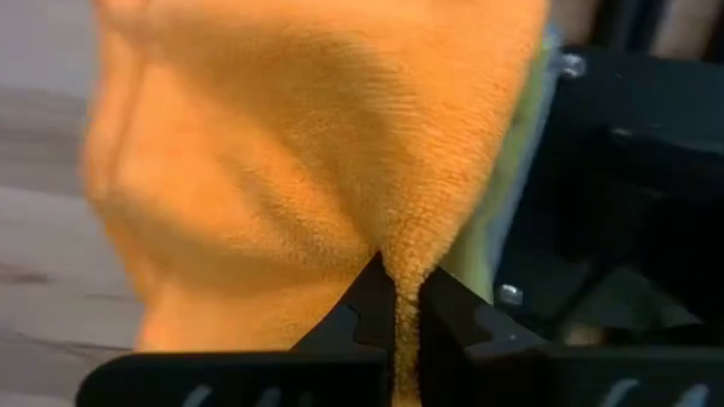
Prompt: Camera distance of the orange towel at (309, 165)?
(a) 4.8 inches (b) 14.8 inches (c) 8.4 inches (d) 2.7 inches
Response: a

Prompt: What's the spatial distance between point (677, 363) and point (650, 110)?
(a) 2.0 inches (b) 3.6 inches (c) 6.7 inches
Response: c

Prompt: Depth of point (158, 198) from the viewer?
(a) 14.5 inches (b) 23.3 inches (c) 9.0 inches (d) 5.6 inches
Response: d

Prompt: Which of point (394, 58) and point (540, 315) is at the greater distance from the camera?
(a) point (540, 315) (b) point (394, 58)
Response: a

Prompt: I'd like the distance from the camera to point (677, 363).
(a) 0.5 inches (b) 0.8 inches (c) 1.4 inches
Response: c

